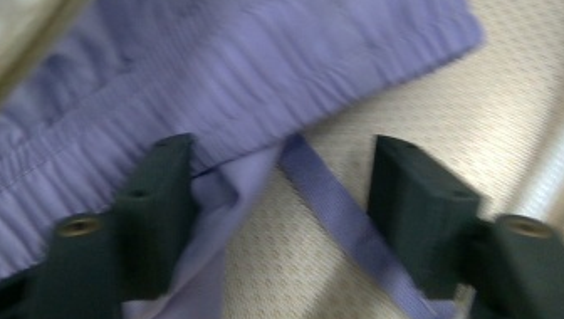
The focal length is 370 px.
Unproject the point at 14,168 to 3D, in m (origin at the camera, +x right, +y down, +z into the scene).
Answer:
(-0.076, 0.003, 0.098)

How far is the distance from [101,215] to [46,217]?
0.125 feet

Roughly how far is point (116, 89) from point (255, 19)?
46mm

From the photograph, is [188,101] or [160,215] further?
[188,101]

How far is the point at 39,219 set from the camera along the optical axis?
94 millimetres

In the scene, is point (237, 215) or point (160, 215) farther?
point (237, 215)

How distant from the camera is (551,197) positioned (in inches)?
4.53

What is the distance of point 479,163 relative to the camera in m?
0.118

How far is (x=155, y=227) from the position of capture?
7.0cm

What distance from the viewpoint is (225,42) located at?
9.3 cm

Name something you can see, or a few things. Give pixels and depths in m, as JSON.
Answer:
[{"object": "flat lilac drawstring", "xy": [348, 220], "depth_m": 0.108}, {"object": "lilac cloth garment", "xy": [239, 62], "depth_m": 0.092}]

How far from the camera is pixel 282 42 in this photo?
91 mm

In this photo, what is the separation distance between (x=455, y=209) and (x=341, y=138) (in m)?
0.057

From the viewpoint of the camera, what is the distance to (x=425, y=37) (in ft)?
0.303

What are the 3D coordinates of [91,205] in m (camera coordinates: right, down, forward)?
(-0.051, 0.012, 0.095)

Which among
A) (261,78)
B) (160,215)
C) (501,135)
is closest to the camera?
(160,215)

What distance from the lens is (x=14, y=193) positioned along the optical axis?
0.312 ft

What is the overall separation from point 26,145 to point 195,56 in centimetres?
5.6
